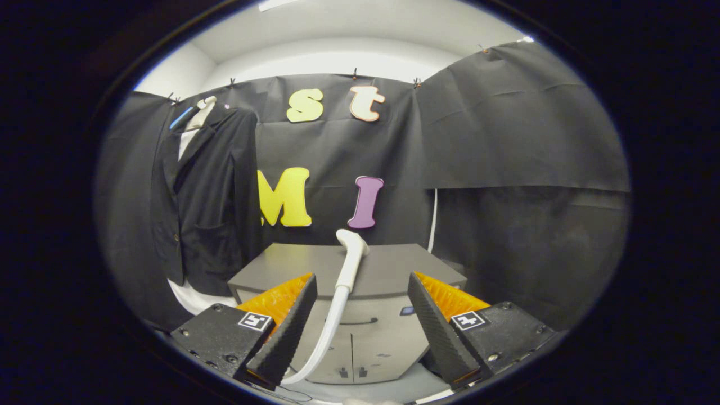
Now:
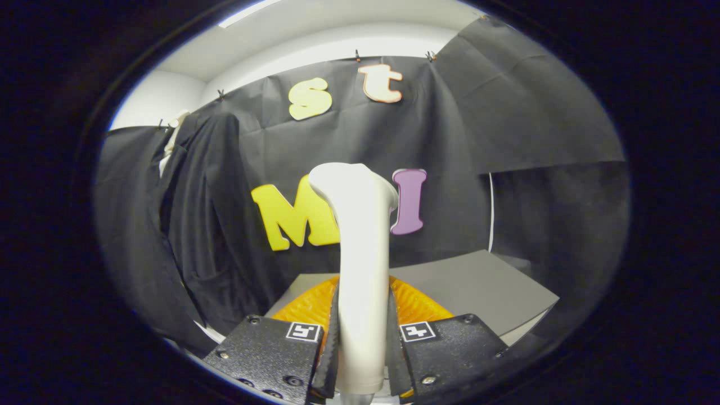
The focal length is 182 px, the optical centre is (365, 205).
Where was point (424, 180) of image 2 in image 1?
[381, 188]
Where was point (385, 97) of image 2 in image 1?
[365, 116]
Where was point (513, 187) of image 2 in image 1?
[453, 201]
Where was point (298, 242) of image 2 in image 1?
[272, 221]
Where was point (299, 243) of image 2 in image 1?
[272, 222]
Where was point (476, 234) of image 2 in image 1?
[417, 238]
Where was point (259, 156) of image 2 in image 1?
hidden
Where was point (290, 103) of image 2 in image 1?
[289, 106]
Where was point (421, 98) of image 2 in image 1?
[394, 120]
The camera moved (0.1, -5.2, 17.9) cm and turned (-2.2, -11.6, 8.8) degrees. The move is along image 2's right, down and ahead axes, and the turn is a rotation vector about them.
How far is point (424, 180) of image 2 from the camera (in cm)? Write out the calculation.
In image 1: (381, 188)
Lens distortion: small
With the camera's turn undone = (381, 188) rotated by (2.2, 11.6, -8.8) degrees = (416, 175)
Disparity in x = 416 - 424 = -8 px, too small to triangulate
Estimated depth ≈ 70.9 cm
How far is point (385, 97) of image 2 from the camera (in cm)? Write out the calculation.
In image 1: (365, 116)
Lens distortion: too large to triangulate
Estimated depth ≈ 61.9 cm
